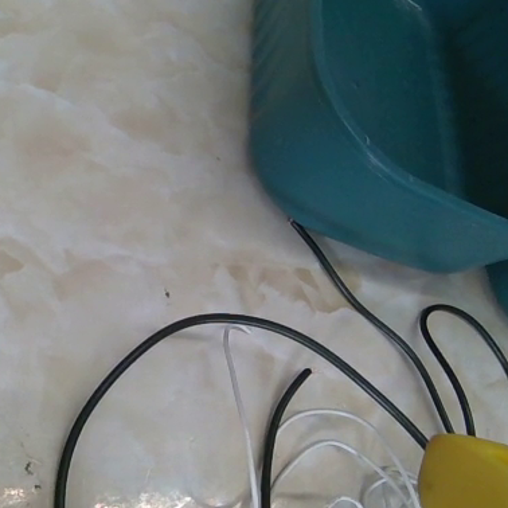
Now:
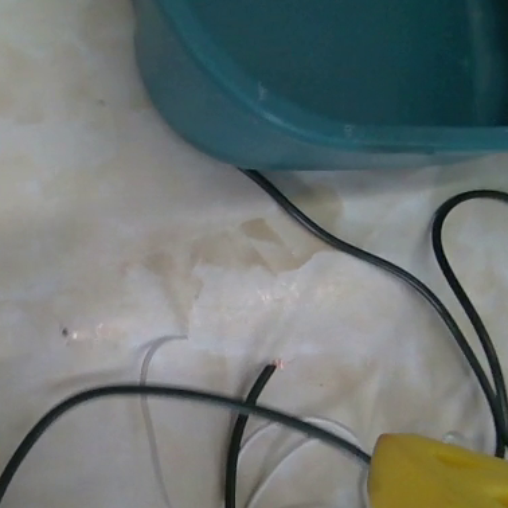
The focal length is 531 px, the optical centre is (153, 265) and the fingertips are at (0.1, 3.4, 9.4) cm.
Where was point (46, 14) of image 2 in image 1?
[193, 96]
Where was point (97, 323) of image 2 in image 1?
[190, 297]
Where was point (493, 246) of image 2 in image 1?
[459, 350]
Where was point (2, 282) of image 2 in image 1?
[132, 244]
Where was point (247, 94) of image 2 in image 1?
[360, 138]
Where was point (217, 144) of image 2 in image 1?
[302, 194]
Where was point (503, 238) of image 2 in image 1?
[465, 347]
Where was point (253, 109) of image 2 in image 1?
[362, 149]
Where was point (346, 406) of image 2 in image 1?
[355, 427]
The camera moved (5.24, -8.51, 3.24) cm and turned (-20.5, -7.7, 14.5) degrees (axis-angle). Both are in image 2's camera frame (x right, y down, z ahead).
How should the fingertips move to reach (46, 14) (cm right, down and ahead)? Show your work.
Match in image 1: (193, 96)
Lens distortion: small
With the camera's turn undone = (193, 96) rotated by (20.5, 7.7, -14.5) degrees = (200, -172)
Shift in y = -172 - 14 = -186 px
Pixels from centre = -172 - 265 = -437 px
Depth = (focal length * move down - pixels from centre * move ahead) / shift = (531 * (-8.51) - (-437) * 3.24) / (-186) = (-4518.81 - (-1415.88)) / (-186) = -3102.93 / (-186) = 16.7 cm
Right of the camera = (x - centre x) * depth / focal length = (46 - 153) * 16.7 / 531 = -3.4 cm
Down from the camera = (y - centre y) * depth / focal length = (14 - 265) * 16.7 / 531 = -7.9 cm
Offset = (right, down, depth) - fingertips = (-3.4, -7.9, 16.7) - (0.1, 3.4, 9.4) = (-3.5, -11.3, 7.3) cm
Between the fingers? no
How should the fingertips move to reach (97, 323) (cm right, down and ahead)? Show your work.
Match in image 1: (190, 297)
Lens distortion: small
With the camera's turn undone = (190, 297) rotated by (20.5, 7.7, -14.5) degrees = (248, 82)
Shift in y = 82 - 323 = -241 px
Pixels from centre = 82 - 265 = -183 px
Depth = (focal length * move down - pixels from centre * move ahead) / shift = (531 * (-8.51) - (-183) * 3.24) / (-241) = (-4518.81 - (-592.92)) / (-241) = -3925.89 / (-241) = 16.3 cm
Right of the camera = (x - centre x) * depth / focal length = (97 - 153) * 16.3 / 531 = -1.7 cm
Down from the camera = (y - centre y) * depth / focal length = (323 - 265) * 16.3 / 531 = 1.8 cm
Offset = (right, down, depth) - fingertips = (-1.7, 1.8, 16.3) - (0.1, 3.4, 9.4) = (-1.8, -1.6, 6.9) cm
Between the fingers? no
